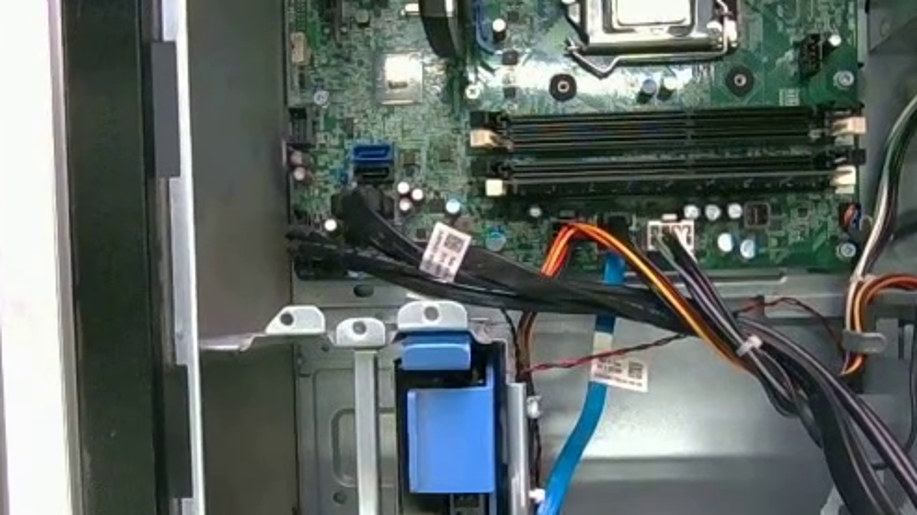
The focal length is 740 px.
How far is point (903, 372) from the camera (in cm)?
27.5
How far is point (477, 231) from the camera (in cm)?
32.0
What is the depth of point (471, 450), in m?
0.184
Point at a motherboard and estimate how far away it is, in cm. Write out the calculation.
Pixel: (529, 49)
Opposite edges: (287, 70), (860, 70)
Apparent size = 860 - 287 = 573 px
True size ~ 24.7 cm
Depth = focal length * true size / apparent size = 740 * 24.7 / 573 = 31.9 cm
